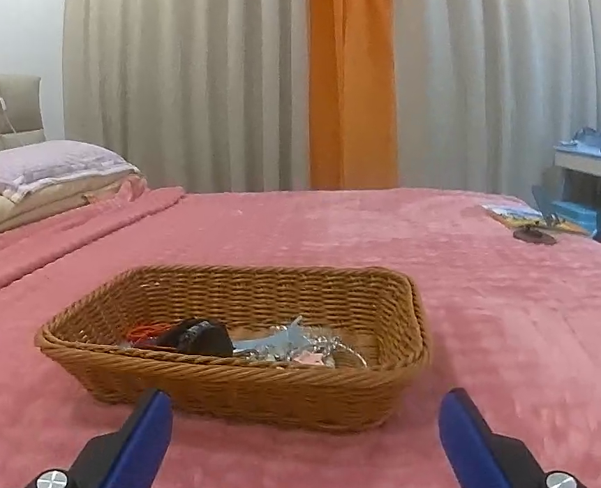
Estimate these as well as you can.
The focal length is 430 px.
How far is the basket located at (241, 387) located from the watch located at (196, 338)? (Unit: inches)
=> around 2.2 inches
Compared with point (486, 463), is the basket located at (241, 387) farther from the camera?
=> yes
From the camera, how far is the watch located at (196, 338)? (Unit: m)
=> around 0.289 meters
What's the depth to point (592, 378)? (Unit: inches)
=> around 11.5 inches
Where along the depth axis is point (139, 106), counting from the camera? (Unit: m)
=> around 2.112 meters
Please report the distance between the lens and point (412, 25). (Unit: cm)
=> around 189.7 centimeters
